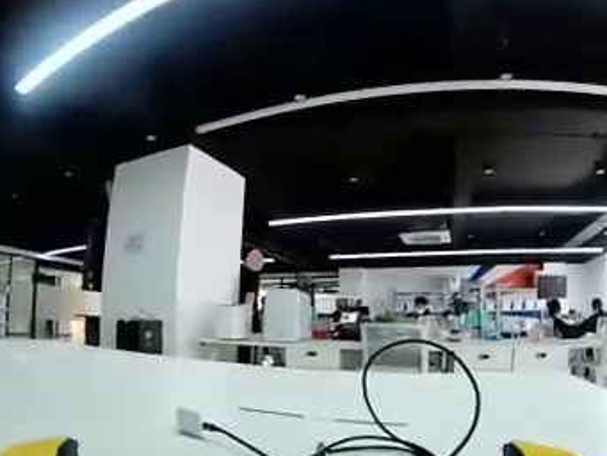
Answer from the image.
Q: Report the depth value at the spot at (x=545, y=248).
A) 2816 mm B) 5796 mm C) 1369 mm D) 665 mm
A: B)
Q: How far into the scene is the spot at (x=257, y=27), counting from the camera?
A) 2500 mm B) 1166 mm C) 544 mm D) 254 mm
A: A)
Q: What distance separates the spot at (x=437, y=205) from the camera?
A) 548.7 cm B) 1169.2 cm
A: A)
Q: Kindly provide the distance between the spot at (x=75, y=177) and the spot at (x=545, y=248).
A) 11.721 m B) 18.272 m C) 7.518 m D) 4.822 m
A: C)
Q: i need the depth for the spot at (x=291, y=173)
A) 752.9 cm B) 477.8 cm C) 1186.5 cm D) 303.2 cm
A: B)
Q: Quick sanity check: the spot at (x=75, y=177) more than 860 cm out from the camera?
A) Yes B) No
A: B)
